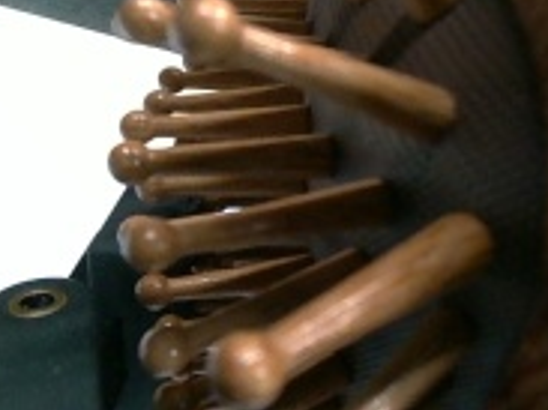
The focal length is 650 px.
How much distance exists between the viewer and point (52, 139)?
274mm

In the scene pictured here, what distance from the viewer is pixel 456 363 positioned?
62 millimetres

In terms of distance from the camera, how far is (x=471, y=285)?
0.200ft

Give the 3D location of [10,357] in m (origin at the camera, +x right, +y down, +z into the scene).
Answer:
(-0.029, 0.017, 0.074)

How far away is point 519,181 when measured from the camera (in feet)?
0.18

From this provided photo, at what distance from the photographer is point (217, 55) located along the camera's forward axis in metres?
0.06

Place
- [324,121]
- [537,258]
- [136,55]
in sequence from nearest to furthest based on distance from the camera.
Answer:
[537,258], [324,121], [136,55]

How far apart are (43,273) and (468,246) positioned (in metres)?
0.21

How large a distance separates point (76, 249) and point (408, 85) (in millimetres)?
207

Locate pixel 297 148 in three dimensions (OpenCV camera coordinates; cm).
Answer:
(0.3, -0.7, 8.3)

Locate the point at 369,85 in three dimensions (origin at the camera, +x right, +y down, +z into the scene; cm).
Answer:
(1.0, -1.2, 6.4)

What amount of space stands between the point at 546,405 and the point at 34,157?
0.800ft

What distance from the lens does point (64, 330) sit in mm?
80

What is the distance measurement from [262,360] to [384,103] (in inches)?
1.09

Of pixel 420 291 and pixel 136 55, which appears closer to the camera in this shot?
pixel 420 291

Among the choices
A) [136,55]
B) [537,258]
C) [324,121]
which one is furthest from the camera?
[136,55]

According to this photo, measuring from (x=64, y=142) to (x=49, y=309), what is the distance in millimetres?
205

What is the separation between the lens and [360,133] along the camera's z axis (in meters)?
0.08

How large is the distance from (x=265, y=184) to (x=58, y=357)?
32 millimetres

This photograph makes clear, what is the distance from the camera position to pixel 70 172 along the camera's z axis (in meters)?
0.27

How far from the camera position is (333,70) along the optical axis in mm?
65

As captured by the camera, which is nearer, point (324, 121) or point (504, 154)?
point (504, 154)
